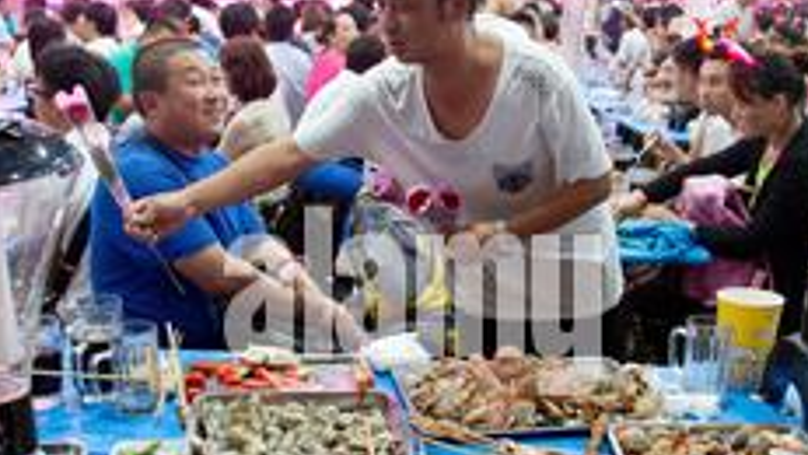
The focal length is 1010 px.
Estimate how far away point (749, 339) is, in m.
2.266
